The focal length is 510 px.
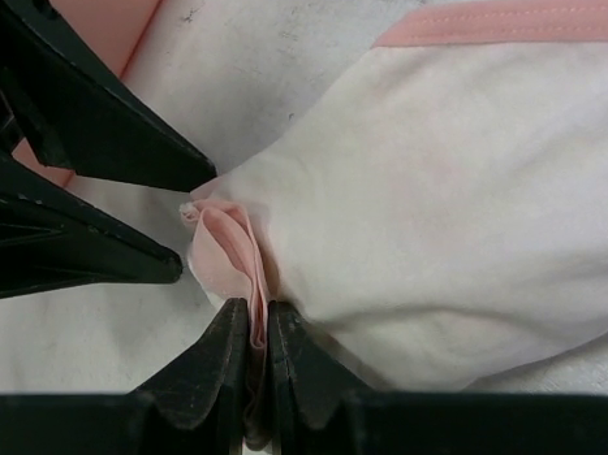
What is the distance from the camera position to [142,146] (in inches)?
6.87

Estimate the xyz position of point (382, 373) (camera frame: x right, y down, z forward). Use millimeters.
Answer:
(19, 36, 127)

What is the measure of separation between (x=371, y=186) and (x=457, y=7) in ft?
0.158

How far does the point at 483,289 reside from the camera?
4.20 inches

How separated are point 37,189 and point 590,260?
0.135 meters

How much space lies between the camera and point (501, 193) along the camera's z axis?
11.0cm

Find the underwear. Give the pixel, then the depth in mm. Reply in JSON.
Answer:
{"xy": [471, 187], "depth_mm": 115}

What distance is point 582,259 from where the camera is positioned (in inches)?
3.82

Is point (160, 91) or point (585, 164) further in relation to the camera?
point (160, 91)

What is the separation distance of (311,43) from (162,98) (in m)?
0.096

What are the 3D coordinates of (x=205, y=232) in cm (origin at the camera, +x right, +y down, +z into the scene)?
(-3.2, 0.1, 16.4)

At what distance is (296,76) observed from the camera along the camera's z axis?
18.3cm

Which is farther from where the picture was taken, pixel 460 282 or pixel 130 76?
pixel 130 76

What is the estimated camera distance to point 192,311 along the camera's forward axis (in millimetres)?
187

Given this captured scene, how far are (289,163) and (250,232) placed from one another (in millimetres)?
24

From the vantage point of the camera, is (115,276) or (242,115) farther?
(242,115)

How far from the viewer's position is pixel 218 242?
0.527 ft

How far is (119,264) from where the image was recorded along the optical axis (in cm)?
15.9
